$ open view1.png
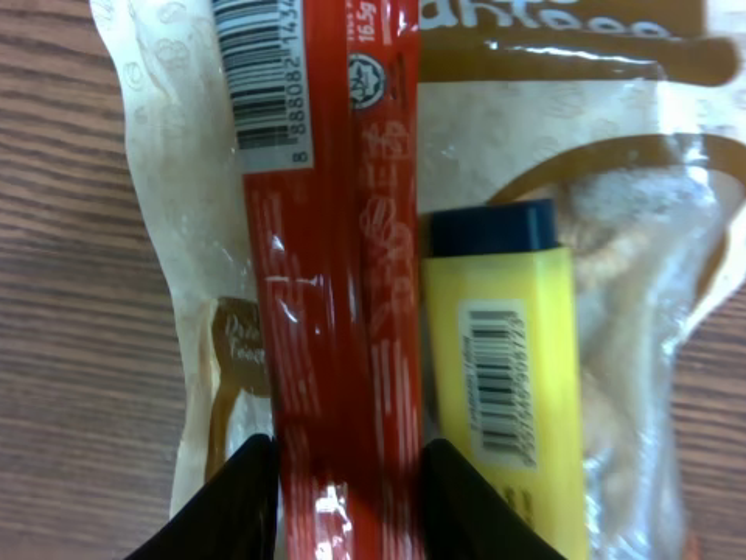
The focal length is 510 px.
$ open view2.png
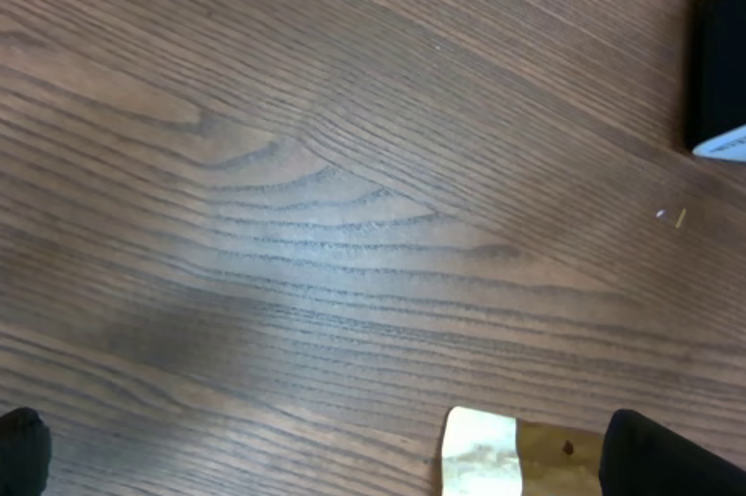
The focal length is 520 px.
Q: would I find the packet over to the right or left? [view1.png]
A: right
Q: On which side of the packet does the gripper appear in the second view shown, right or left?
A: left
